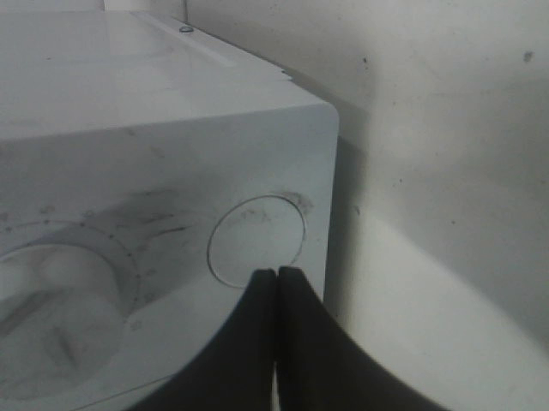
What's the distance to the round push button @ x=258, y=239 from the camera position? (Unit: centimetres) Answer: 14.3
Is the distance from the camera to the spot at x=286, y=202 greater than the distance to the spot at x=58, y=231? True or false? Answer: True.
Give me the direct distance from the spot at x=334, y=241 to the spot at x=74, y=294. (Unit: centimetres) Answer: 11.5
